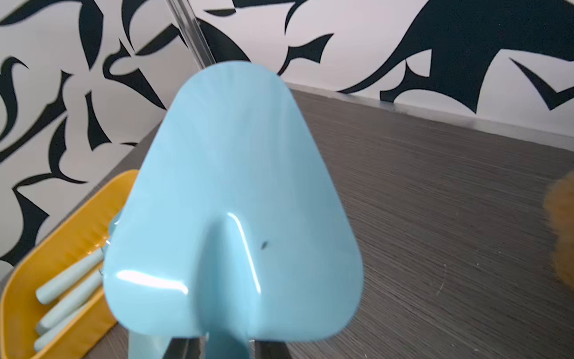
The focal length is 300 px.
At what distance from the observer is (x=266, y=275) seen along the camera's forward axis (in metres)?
0.073

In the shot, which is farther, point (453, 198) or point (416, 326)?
point (453, 198)

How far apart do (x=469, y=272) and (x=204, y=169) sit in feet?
0.955

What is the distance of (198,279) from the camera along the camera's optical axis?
7.2 cm

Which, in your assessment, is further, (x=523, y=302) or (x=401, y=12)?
(x=401, y=12)

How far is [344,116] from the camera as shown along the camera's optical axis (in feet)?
1.506

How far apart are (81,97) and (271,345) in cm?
62.2

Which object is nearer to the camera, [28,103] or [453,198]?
[453,198]

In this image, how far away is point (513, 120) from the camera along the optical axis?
1.275ft

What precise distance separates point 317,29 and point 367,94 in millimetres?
122

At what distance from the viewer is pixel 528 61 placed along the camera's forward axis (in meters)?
0.342

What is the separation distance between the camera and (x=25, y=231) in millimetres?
515

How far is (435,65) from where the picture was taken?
1.299 feet

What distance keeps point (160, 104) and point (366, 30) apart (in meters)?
0.462

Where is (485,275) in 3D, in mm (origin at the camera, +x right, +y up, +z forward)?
(165, -75, 297)

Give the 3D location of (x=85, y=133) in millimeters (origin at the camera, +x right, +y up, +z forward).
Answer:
(-414, 87, 545)

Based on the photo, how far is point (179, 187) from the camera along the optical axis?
84 mm

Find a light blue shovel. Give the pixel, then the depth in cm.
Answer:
[234,218], 7.8 cm
